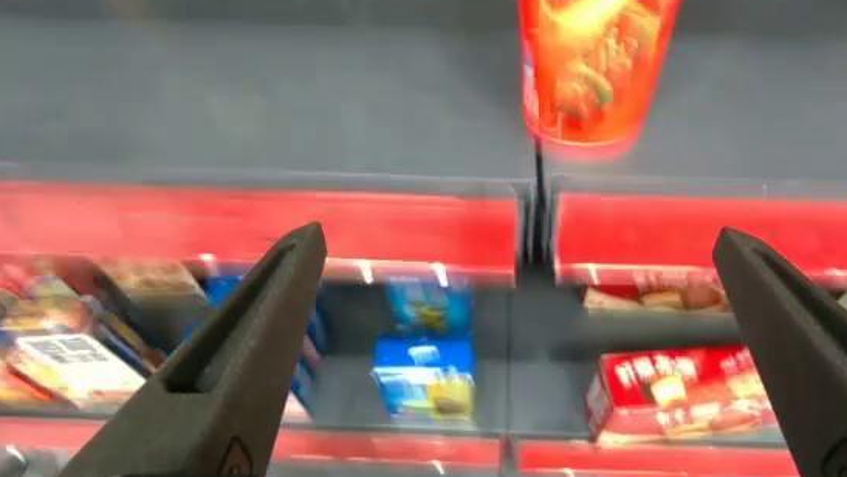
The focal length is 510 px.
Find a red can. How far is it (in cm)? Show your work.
Pixel: (596, 56)
Endpoints: (524, 68), (660, 68)
Size in pixels = 660 - 524 = 136 px
Physical size ≈ 6.2 cm
Distance = focal length * physical size / size in pixels = 510 * 6.2 / 136 = 23.2 cm
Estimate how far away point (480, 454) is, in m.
0.580
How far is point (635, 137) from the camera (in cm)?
25.8
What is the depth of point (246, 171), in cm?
25.1
